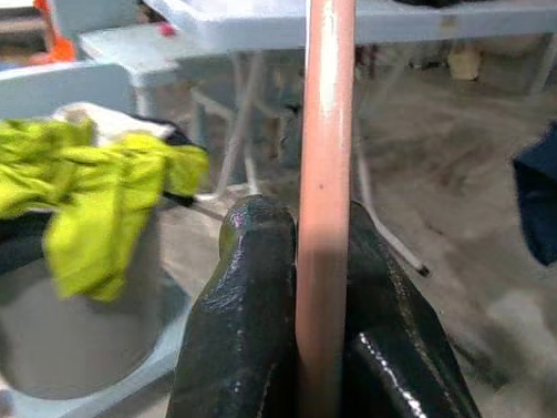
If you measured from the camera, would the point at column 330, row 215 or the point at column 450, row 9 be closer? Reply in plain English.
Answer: In the comparison between the point at column 330, row 215 and the point at column 450, row 9, the closer to the camera is the point at column 330, row 215.
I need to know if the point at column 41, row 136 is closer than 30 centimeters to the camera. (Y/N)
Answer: N
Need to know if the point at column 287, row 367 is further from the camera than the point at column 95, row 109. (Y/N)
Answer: N
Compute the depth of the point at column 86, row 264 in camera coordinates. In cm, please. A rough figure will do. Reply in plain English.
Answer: Measured from the camera, the point at column 86, row 264 is 44 centimeters away.
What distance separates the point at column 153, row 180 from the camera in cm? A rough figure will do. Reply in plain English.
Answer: By my estimate, the point at column 153, row 180 is 50 centimeters from the camera.
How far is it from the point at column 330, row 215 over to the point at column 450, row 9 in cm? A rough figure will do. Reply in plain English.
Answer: Straight-line distance, the point at column 330, row 215 to the point at column 450, row 9: 83 centimeters.
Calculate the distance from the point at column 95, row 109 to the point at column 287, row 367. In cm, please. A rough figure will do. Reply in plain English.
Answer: The distance separating the point at column 95, row 109 and the point at column 287, row 367 is roughly 66 centimeters.
